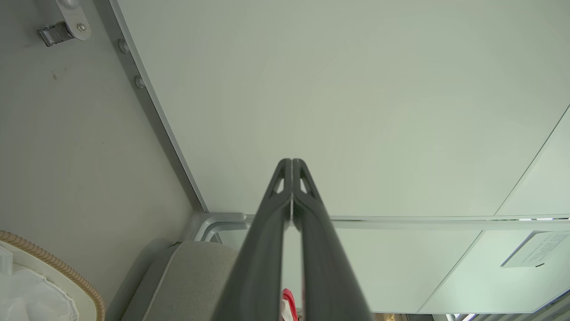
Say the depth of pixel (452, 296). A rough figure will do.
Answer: Approximately 1122 mm.
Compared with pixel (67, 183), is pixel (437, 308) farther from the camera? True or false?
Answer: True.
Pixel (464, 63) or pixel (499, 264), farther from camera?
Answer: Pixel (499, 264).
